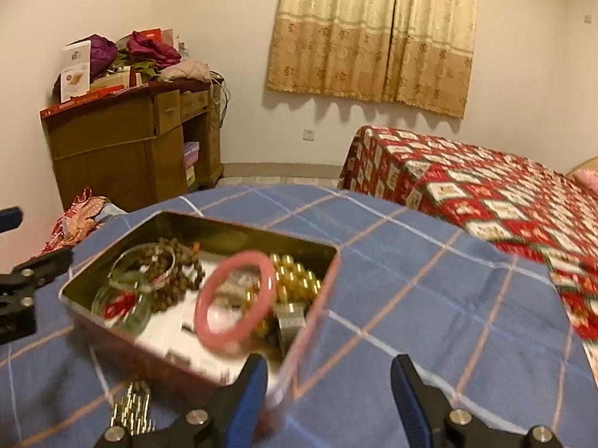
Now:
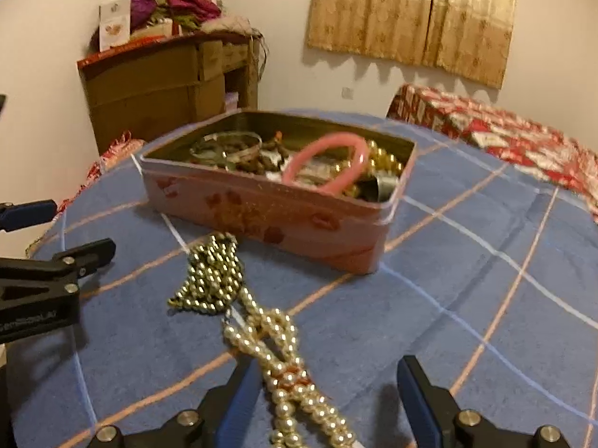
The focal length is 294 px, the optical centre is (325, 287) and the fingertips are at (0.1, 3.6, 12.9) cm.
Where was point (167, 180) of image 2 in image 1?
[85, 323]
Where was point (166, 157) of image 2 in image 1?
[81, 295]
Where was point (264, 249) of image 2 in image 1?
[175, 403]
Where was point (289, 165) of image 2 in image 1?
[202, 291]
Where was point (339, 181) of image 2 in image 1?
[248, 318]
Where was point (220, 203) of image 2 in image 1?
[128, 360]
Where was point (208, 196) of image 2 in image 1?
[118, 351]
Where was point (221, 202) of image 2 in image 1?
[129, 360]
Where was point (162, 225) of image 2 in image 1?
[89, 361]
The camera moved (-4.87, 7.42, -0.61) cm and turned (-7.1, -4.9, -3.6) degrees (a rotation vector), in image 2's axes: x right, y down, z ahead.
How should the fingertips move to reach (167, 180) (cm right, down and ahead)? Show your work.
Match in image 1: (85, 323)
Lens distortion: too large to triangulate
Estimated depth: about 18.3 cm
Right of the camera: about -11.6 cm
Down from the camera: about -7.8 cm
From the fingertips = (right, down, depth) - fingertips = (-11.6, -7.8, 18.3) - (0.1, 3.6, 12.9) = (-11.7, -11.4, 5.4) cm
Between the fingers? no
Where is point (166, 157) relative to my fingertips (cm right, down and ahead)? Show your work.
Match in image 1: (81, 295)
Lens distortion: too large to triangulate
Estimated depth: about 21.0 cm
Right of the camera: about -13.9 cm
Down from the camera: about -11.3 cm
From the fingertips = (right, down, depth) - fingertips = (-13.9, -11.3, 21.0) - (0.1, 3.6, 12.9) = (-14.0, -14.9, 8.1) cm
Between the fingers? no
